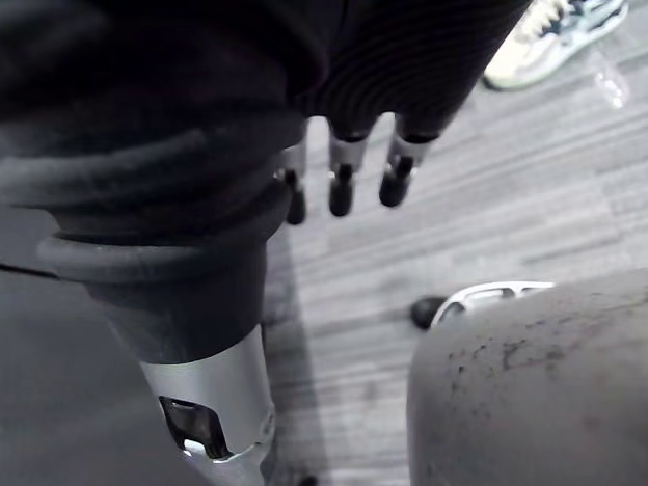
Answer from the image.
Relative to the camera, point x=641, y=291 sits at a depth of eight centimetres.
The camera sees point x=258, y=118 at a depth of five centimetres.
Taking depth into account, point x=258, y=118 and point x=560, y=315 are ten centimetres apart.
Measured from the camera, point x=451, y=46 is seven centimetres away.
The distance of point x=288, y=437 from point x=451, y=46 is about sixty-seven centimetres.
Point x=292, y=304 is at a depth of sixty-three centimetres.
